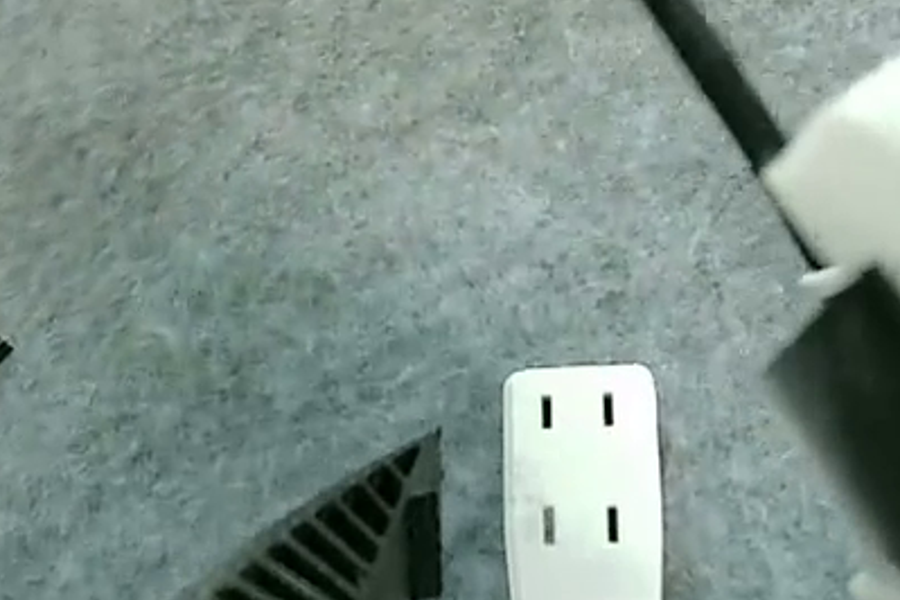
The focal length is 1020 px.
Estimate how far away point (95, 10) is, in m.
0.30
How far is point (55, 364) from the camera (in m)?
0.25
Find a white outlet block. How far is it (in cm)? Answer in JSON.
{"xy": [578, 499], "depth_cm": 18.9}
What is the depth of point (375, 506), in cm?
11.6
